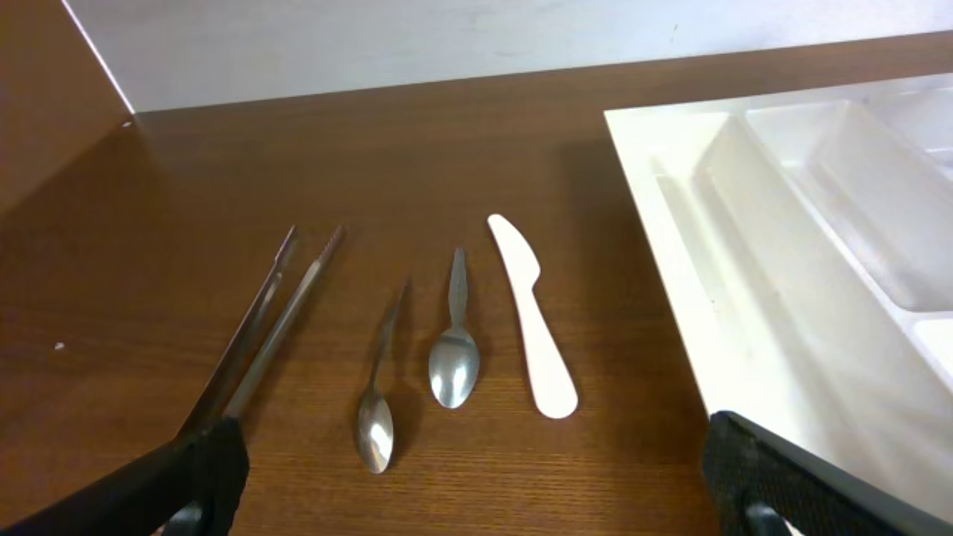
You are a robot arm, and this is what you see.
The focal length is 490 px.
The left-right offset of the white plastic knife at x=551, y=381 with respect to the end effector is 4 centimetres right.
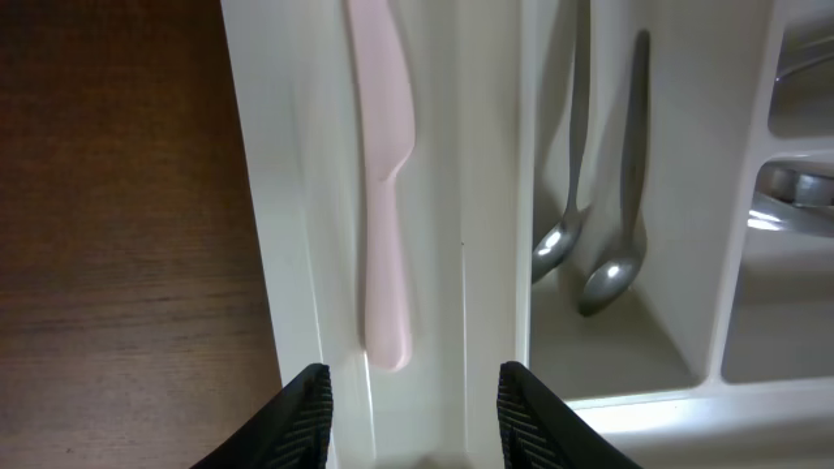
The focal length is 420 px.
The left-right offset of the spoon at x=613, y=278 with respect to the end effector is 10 centimetres right.
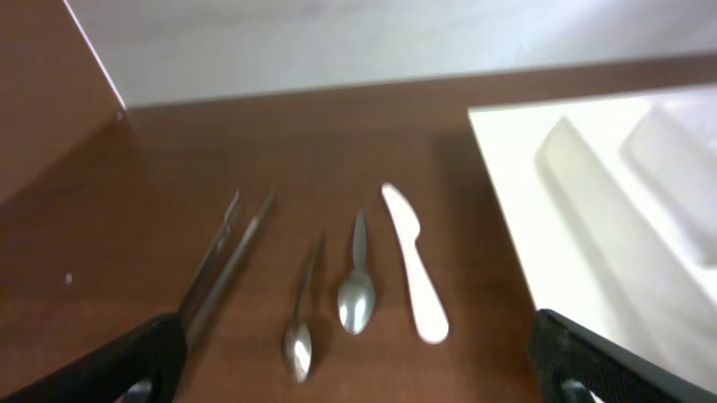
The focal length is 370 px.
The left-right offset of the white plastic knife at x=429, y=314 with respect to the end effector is 5 centimetres right.
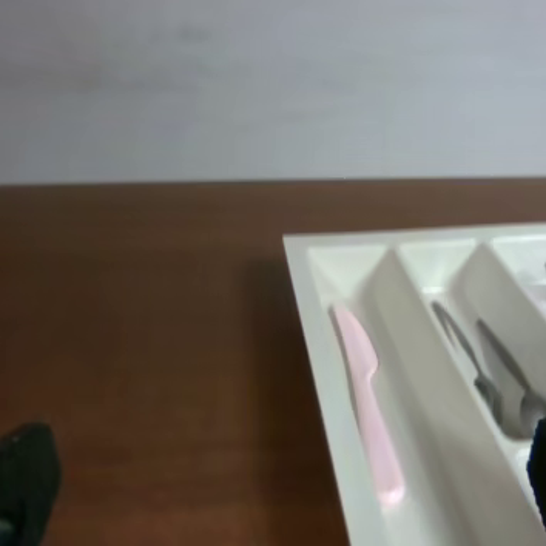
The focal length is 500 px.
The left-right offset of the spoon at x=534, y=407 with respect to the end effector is 16 centimetres right.
